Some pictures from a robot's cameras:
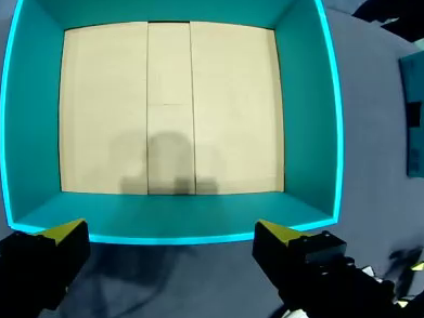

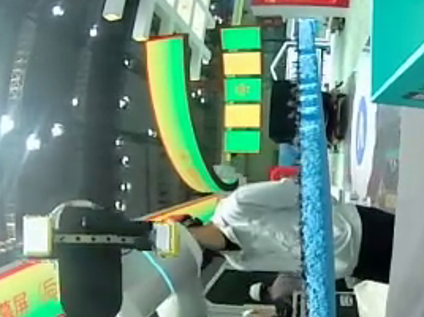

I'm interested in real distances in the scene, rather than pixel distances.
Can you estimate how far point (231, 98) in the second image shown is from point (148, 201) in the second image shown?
299.3 centimeters
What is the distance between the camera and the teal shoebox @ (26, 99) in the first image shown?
20.4 centimeters
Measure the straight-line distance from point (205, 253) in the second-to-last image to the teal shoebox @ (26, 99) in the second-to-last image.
34.6 centimeters
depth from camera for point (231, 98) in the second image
777.7 centimeters
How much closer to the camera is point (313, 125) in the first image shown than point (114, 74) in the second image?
654.0 centimeters
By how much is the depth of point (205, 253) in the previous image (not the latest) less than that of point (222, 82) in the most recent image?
743.8 centimeters
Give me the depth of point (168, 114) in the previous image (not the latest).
32.2 centimeters
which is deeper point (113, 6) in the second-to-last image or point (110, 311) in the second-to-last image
point (110, 311) in the second-to-last image
